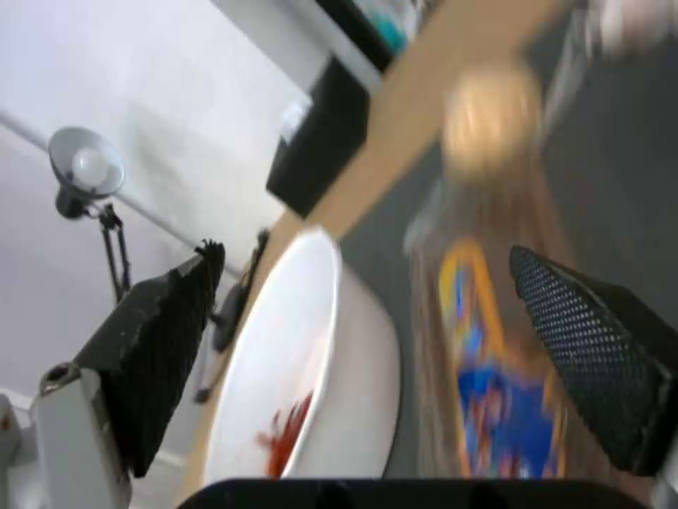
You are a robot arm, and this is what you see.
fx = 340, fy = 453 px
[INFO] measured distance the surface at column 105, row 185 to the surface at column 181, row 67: 0.235 metres
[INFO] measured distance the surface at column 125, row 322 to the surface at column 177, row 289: 0.015 metres
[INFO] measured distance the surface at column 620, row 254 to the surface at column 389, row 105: 0.422 metres
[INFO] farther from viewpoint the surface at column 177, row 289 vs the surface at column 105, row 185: The surface at column 105, row 185
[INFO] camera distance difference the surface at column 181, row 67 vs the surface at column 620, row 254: 0.498 metres
